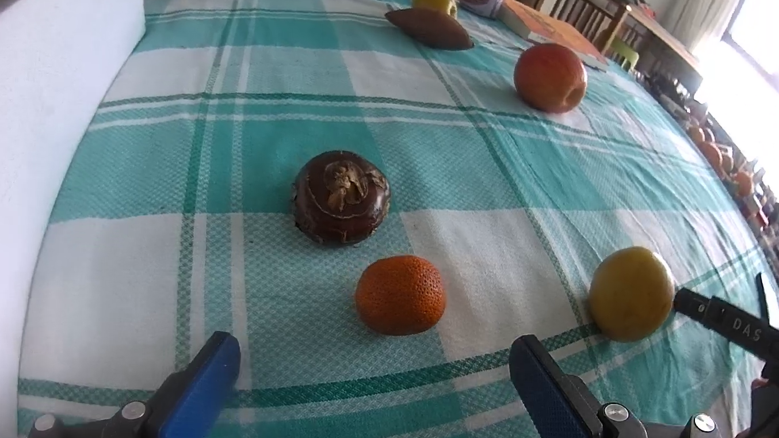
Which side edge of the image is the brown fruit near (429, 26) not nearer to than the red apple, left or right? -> right
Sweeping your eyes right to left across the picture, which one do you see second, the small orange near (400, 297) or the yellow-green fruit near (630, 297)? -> the small orange
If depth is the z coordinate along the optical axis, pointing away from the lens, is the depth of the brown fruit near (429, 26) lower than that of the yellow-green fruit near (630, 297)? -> no
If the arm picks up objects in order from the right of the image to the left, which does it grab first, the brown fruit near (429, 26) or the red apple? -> the red apple
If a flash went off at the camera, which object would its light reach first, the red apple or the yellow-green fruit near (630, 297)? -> the yellow-green fruit
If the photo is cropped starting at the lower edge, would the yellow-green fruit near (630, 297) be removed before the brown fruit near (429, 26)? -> yes
